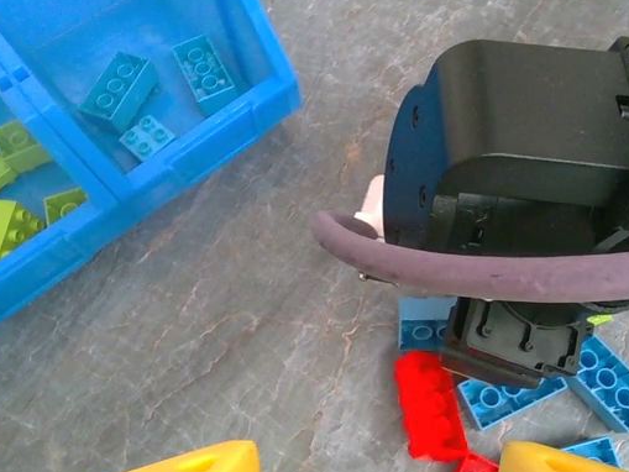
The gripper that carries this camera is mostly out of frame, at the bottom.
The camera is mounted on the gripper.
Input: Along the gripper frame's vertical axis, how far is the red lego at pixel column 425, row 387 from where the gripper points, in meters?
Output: Move the gripper 0.125 metres down.
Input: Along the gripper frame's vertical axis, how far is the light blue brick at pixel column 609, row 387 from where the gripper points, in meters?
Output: Move the gripper 0.124 metres down.
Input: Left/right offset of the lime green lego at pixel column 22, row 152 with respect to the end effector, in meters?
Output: Just about 0.276 metres left.
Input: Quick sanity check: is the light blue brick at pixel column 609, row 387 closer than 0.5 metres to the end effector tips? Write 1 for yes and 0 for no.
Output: 1
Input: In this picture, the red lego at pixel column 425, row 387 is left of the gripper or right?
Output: The answer is right.
